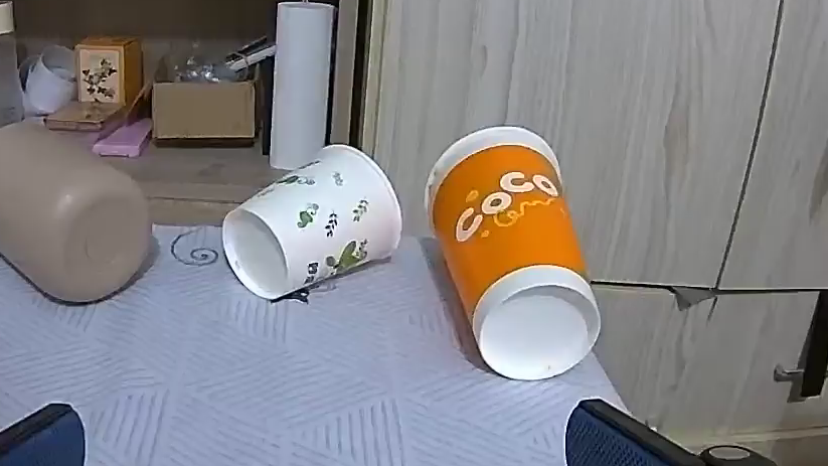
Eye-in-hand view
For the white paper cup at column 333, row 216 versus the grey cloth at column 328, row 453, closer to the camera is the grey cloth.
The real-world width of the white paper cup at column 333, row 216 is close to 2.3 inches.
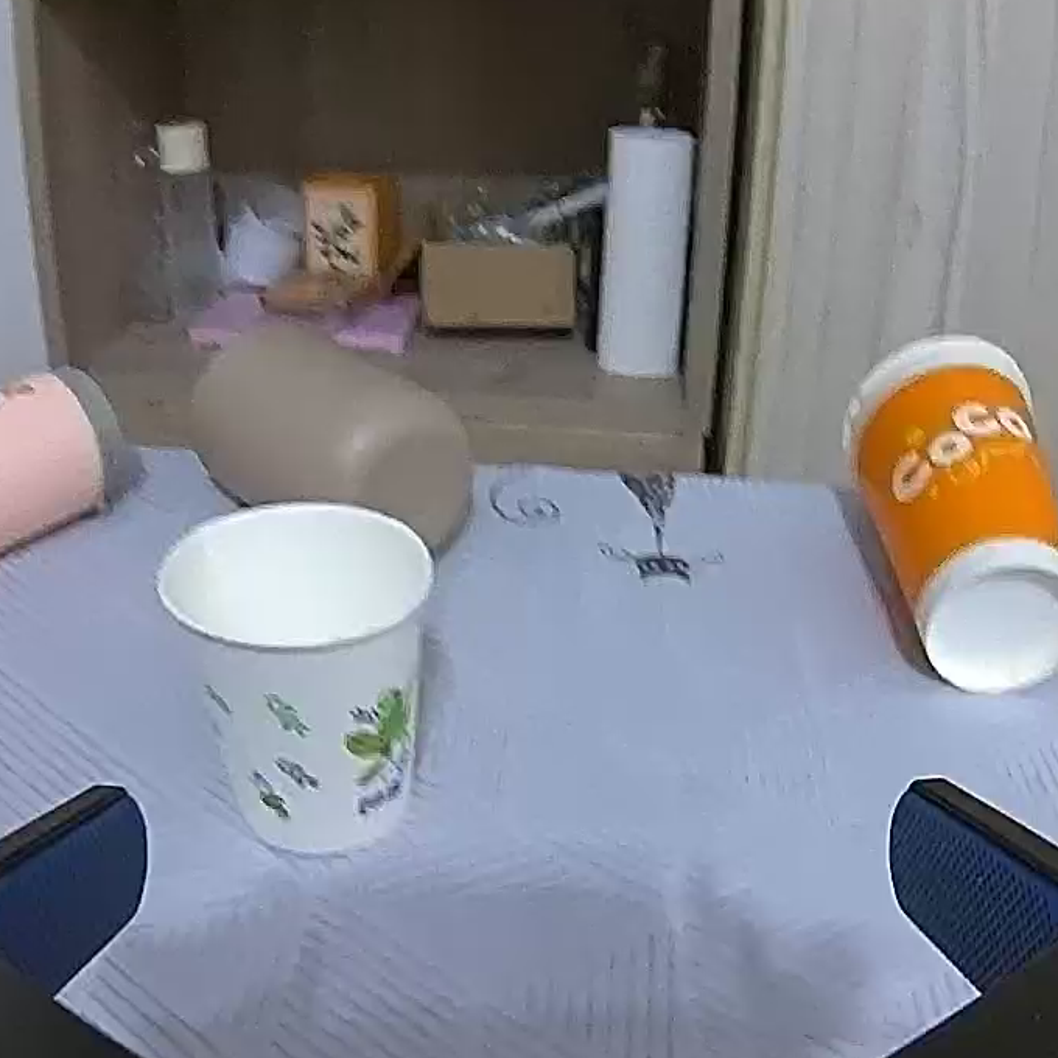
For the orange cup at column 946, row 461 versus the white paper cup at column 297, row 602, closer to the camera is the white paper cup.
